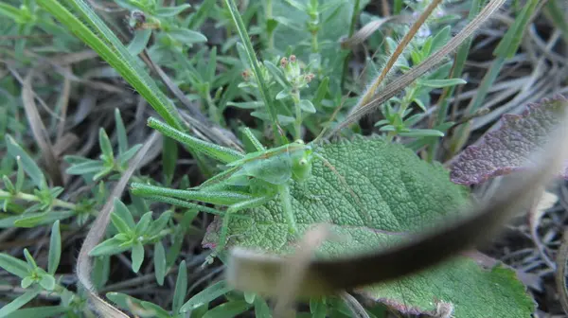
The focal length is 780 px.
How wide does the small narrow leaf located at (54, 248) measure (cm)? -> 0.2
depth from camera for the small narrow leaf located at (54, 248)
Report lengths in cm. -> 14.6
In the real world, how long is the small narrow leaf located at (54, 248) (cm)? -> 1.0
